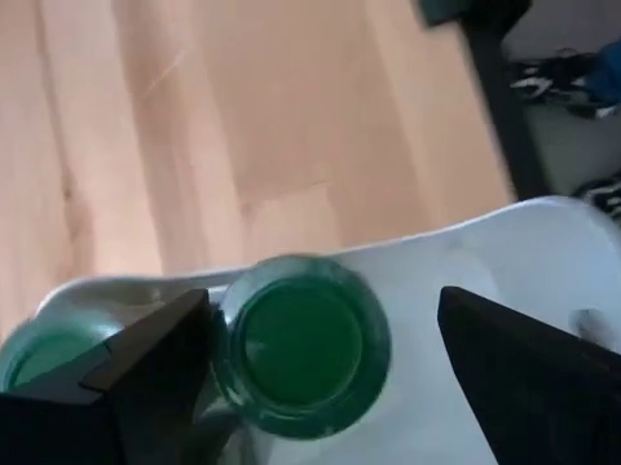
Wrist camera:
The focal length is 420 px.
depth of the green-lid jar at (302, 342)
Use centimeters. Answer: 9.6
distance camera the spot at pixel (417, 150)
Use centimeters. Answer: 22.5
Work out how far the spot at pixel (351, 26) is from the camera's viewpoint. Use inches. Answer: 9.2
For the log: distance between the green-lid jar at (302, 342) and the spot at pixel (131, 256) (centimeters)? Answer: 15.4
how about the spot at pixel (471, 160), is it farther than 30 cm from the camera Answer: No.
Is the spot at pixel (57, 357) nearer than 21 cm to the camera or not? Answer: Yes.
